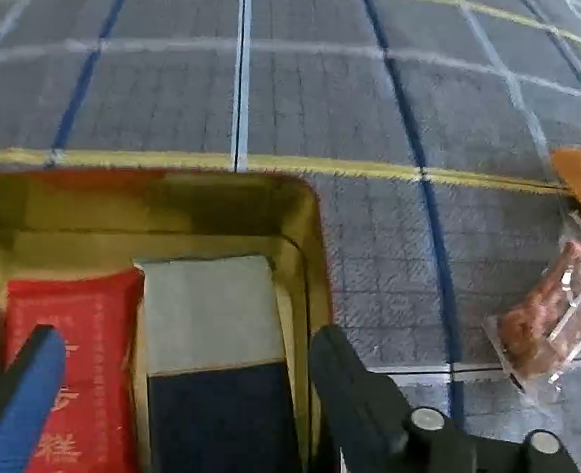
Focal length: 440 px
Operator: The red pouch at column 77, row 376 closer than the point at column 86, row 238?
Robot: Yes.
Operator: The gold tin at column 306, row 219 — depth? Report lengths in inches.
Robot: 6.8
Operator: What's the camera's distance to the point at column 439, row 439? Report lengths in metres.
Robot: 0.073
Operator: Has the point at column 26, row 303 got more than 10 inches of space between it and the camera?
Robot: No.
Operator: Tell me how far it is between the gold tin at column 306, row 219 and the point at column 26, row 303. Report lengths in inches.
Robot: 4.8
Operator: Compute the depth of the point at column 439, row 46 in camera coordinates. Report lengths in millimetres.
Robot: 313
